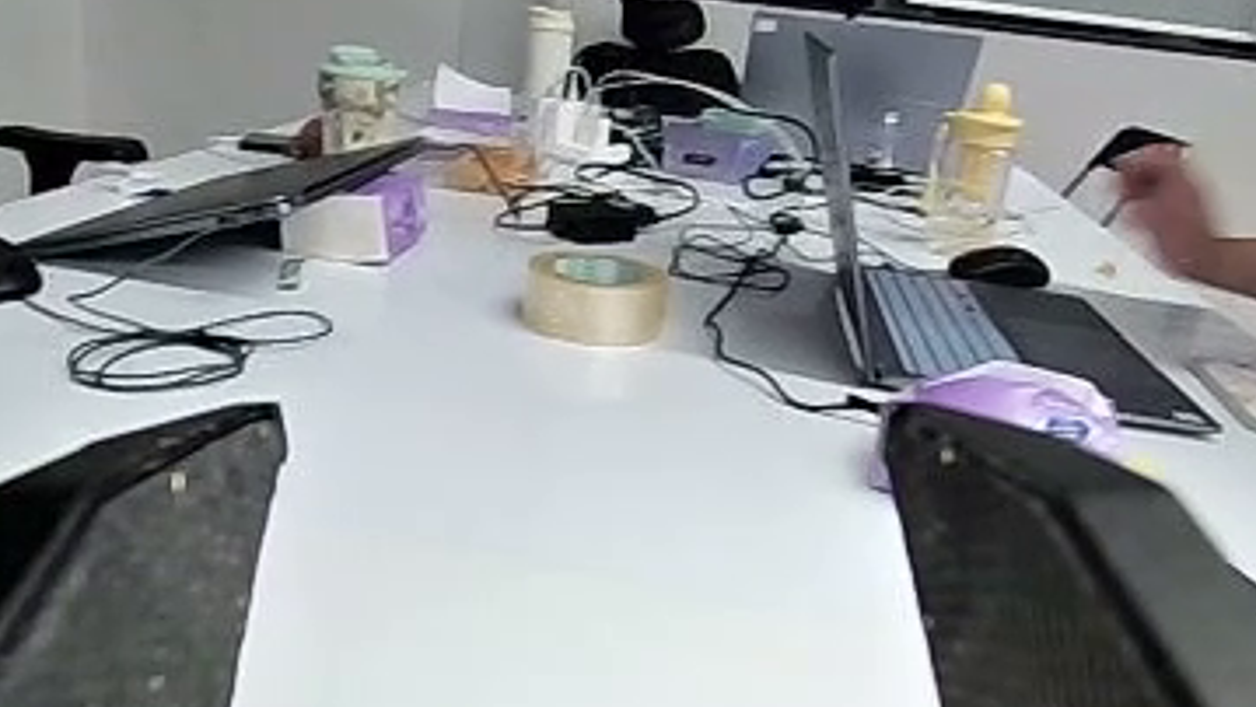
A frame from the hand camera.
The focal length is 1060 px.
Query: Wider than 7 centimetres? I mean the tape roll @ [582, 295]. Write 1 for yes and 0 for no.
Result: 1
